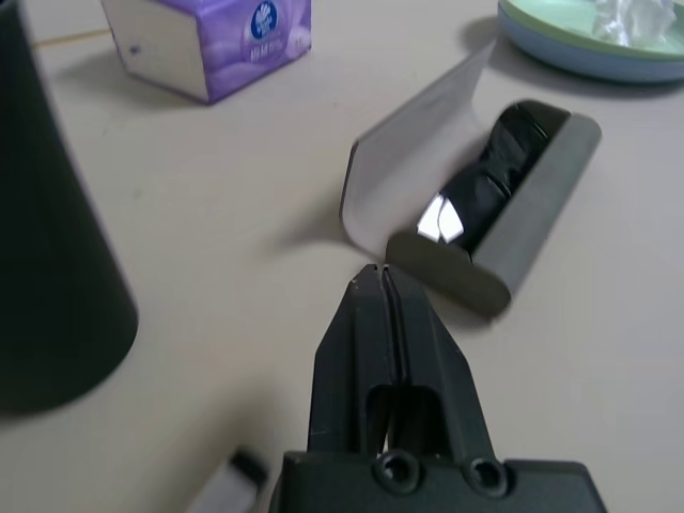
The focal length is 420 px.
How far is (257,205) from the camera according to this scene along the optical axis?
0.22 m

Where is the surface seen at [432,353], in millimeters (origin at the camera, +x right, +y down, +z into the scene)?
(18, 19, 85)

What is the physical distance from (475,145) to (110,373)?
0.773 ft

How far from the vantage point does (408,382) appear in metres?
0.08

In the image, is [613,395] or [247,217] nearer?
[613,395]

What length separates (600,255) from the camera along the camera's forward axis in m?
0.21

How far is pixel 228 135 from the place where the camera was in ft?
0.87

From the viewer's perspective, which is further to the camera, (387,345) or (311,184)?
(311,184)

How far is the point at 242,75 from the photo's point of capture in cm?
29.4

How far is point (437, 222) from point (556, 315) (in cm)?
6.7

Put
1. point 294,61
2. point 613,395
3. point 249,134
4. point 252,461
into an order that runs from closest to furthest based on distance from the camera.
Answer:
point 252,461 < point 613,395 < point 249,134 < point 294,61

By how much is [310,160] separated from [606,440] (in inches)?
7.80

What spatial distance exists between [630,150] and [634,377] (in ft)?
0.60

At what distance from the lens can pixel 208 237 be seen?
0.21m

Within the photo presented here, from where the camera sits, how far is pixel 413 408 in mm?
80

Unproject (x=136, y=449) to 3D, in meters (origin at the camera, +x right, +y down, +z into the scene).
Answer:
(-0.069, 0.064, 0.140)

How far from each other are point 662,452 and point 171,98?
1.083 feet

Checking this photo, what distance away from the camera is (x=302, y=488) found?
0.06 meters

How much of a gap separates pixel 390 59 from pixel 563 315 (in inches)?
10.40

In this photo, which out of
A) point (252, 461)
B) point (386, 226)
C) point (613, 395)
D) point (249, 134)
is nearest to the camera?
point (252, 461)

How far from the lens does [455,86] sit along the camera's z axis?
23.6 cm

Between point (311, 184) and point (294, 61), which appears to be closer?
point (311, 184)

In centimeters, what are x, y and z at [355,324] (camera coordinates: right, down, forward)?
(0.3, 1.4, 9.1)
